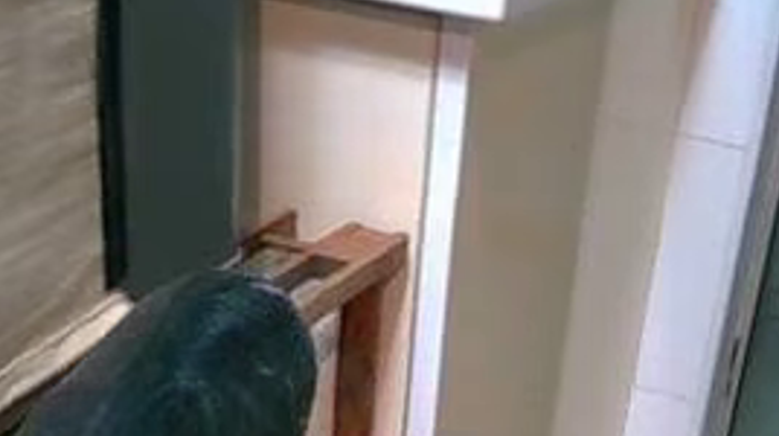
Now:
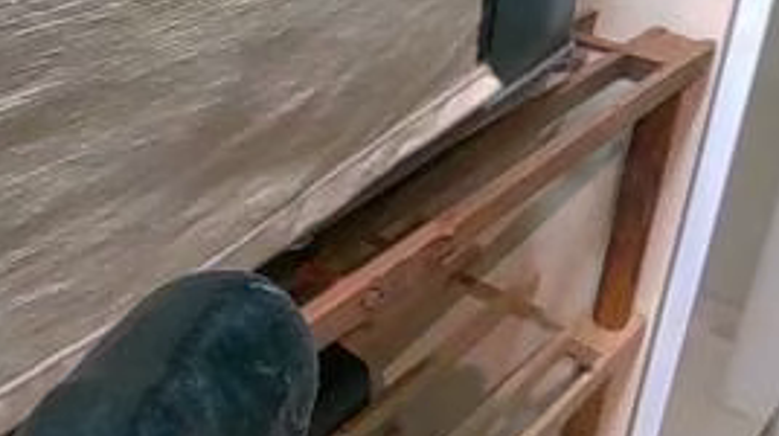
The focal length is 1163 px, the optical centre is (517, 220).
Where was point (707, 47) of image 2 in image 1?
[400, 240]
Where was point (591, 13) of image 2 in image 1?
[289, 214]
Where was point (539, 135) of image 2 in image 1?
hidden
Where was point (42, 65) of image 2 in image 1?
out of view
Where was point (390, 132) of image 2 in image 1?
out of view
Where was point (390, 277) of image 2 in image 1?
out of view
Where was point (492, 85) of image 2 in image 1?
[126, 312]
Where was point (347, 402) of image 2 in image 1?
out of view
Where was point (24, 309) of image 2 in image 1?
out of view
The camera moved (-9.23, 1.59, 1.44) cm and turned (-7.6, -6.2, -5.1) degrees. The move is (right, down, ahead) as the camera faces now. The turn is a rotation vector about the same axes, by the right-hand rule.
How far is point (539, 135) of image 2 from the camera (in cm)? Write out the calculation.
Same point in image 1: hidden, so can't triangulate
Depth by eye: about 52.7 cm
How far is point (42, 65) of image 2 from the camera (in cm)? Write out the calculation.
Same point in image 1: out of view, so can't triangulate
Depth by eye: about 24.7 cm
